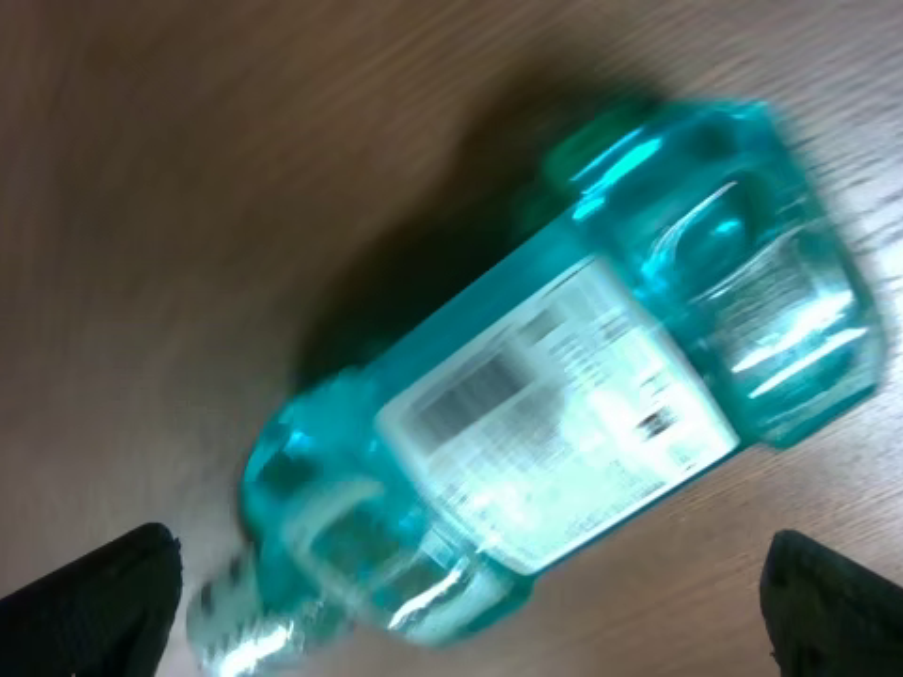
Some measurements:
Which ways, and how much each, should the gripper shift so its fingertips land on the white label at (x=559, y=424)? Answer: 0.7in right, 0.2in up and 1.2in forward, relative to the hand.
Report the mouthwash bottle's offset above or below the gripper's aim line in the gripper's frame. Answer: Looks like 0.8in up.
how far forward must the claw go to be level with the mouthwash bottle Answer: About 1.4in.
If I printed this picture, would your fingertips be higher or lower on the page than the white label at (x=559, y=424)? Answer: In the picture, the fingertips appear lower than the white label at (x=559, y=424).
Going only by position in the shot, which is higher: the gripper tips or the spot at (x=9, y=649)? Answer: The gripper tips are higher in the shot.
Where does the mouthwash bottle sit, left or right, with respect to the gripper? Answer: Confirmed: right.
